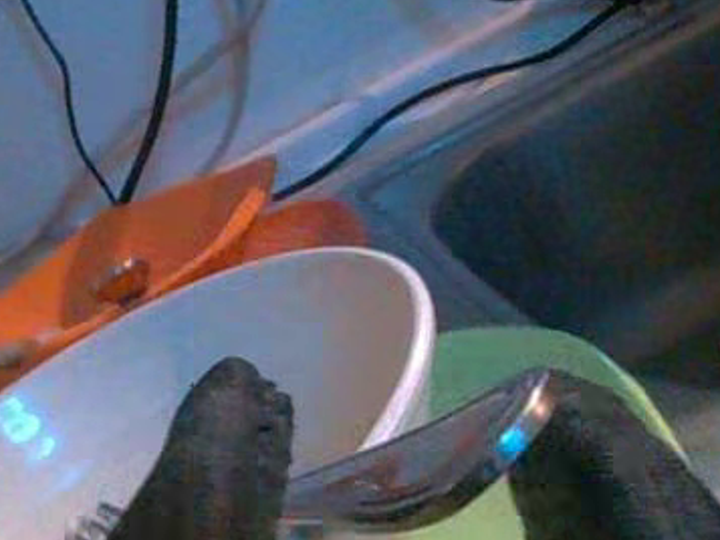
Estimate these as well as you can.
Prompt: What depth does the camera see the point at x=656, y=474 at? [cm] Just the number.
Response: 7.2

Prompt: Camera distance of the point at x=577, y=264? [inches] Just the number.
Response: 20.4

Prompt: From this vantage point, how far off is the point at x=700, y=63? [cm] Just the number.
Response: 51.6

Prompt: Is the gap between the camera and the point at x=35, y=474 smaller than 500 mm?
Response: yes

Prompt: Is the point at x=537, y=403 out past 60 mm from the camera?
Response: yes

